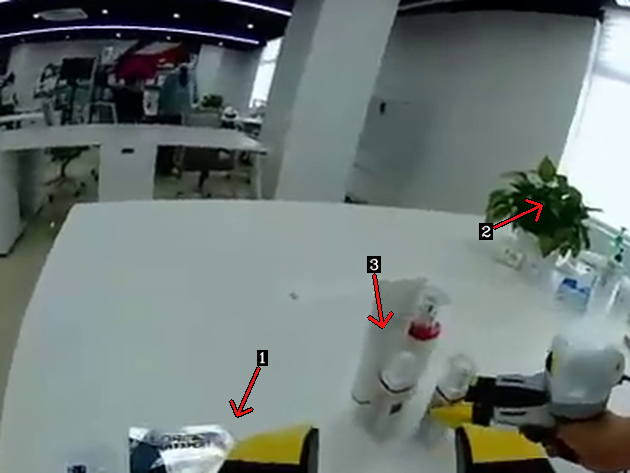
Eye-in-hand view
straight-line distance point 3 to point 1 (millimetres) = 196
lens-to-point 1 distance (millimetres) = 352
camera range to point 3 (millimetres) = 327
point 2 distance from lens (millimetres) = 891
